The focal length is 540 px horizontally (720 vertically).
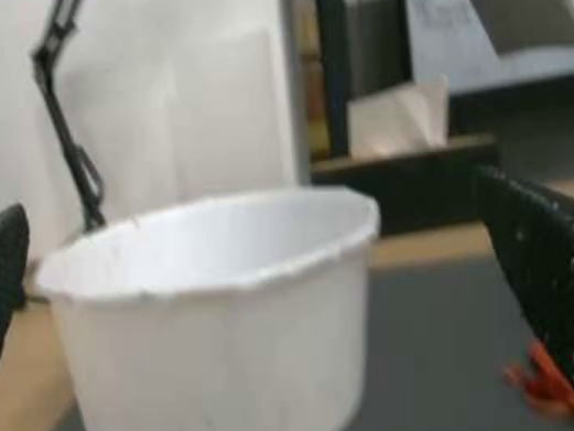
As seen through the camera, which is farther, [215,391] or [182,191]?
[182,191]

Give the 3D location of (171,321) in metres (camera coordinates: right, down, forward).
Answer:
(-0.065, 0.044, 0.299)

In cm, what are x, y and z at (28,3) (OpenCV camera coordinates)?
(-47.6, -29.2, 91.0)

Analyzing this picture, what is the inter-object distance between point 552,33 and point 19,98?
0.939 metres

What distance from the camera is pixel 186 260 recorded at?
49.7 centimetres

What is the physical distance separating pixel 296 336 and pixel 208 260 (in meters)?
0.197

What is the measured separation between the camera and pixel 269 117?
3.002 ft

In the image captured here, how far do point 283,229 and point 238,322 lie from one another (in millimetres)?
183

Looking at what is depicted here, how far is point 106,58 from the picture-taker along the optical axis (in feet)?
3.065

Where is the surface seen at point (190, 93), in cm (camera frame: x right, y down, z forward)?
(-17.3, -16.3, 93.4)

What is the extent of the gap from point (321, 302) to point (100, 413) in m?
0.144

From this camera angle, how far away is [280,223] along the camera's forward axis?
48.5 cm

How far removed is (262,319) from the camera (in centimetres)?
30.7

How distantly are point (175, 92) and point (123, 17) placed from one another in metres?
0.140

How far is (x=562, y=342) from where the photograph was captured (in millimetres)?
98

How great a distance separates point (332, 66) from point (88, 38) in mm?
445

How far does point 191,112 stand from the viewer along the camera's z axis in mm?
938

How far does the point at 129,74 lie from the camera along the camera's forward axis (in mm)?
937

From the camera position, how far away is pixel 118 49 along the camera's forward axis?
0.930m
